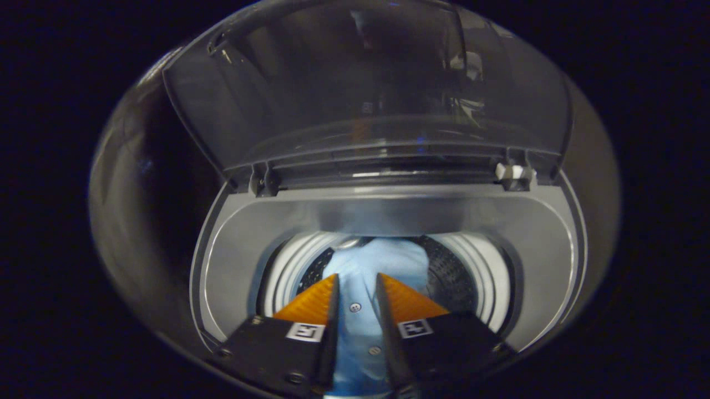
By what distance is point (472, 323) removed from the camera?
57 millimetres

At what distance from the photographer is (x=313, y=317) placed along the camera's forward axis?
8.4cm

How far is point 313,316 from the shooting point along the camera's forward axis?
0.277 feet

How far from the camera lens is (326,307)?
9.7cm

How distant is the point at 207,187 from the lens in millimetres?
210

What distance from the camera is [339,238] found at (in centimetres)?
18.5

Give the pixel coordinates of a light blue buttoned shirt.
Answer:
(383,257)

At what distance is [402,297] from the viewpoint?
10.6 cm

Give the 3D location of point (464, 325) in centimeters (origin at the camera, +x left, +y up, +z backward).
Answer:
(-5.0, -6.5, -5.7)

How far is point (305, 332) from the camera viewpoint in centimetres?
6.2

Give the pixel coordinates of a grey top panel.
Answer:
(238, 244)
